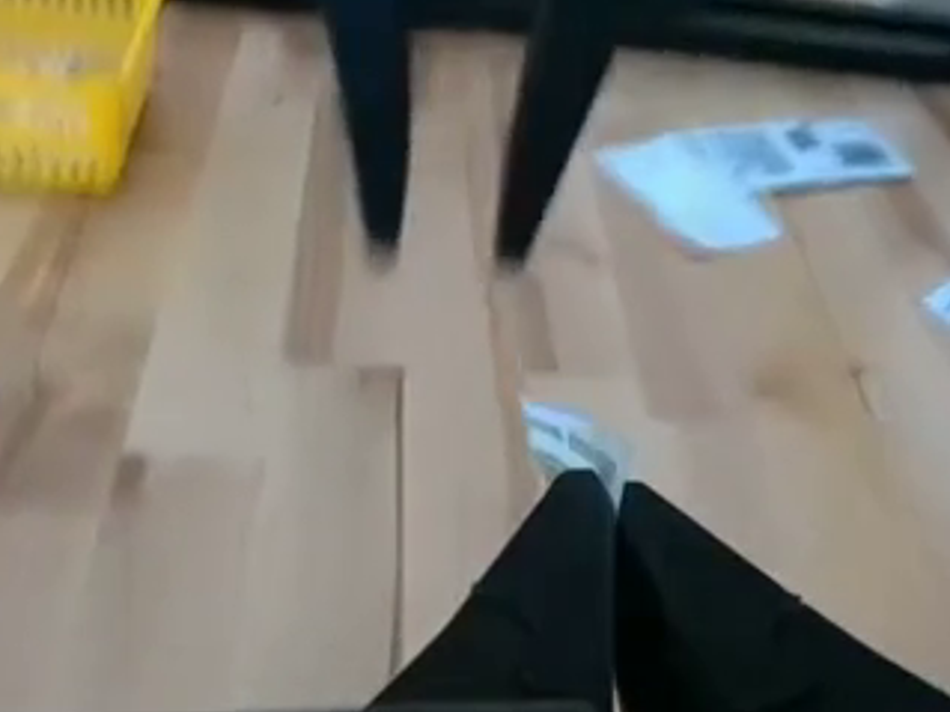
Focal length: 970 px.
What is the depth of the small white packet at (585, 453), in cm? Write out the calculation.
True size ~ 3.6 cm
Edge pixels: (529, 427), (626, 473)
Size in pixels = sqrt((626 - 529)**2 + (473 - 427)**2) = 107 px
Distance = focal length * true size / size in pixels = 970 * 3.6 / 107 = 32.6 cm
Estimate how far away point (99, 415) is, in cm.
30.7
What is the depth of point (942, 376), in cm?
38.8
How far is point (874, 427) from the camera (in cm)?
35.9
